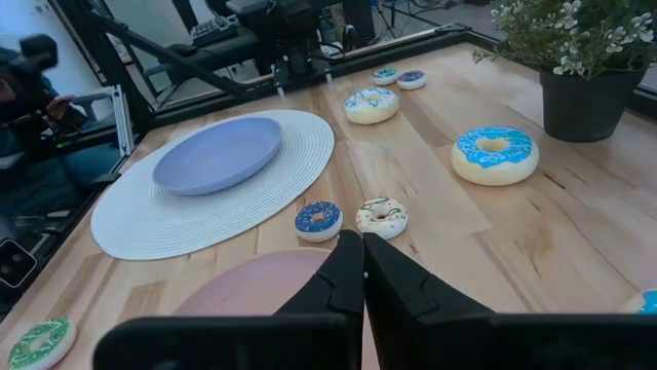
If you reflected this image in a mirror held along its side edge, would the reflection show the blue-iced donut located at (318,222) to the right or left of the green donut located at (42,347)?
Left.
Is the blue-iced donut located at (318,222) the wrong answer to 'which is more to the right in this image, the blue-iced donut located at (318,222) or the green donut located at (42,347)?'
No.
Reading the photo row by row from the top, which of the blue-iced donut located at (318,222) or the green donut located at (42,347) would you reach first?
The blue-iced donut.
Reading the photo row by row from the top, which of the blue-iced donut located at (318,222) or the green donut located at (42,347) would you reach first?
The blue-iced donut.
